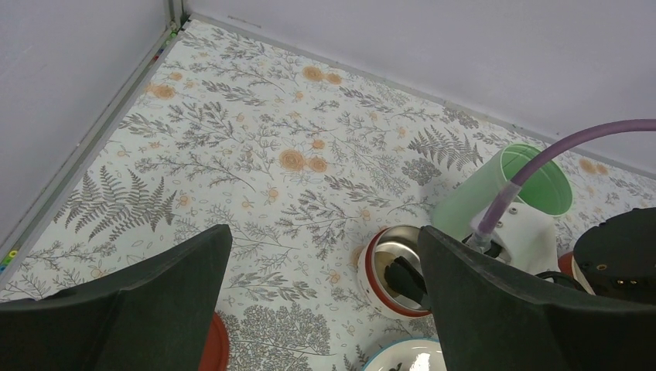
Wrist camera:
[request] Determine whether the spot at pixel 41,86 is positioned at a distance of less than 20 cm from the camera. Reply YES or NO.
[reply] NO
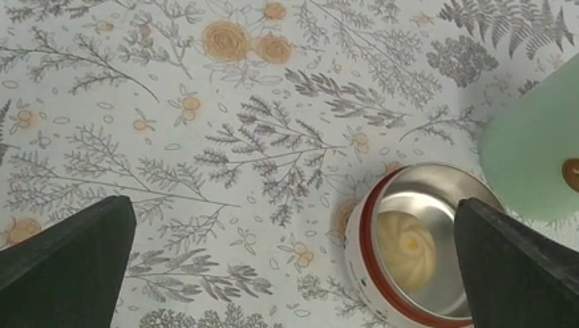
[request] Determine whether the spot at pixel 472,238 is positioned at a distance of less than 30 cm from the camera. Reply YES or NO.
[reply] YES
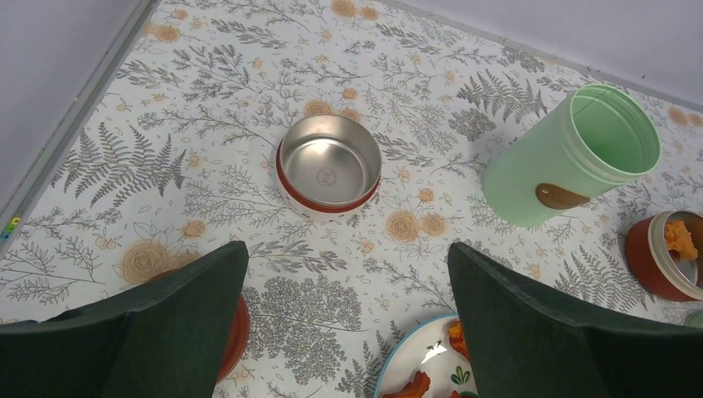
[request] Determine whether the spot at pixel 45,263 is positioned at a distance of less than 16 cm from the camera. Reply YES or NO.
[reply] NO
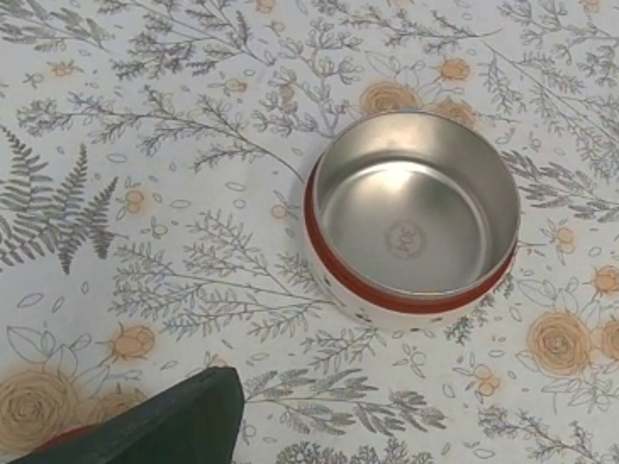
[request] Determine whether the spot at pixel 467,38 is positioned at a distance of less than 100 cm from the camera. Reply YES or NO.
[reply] YES
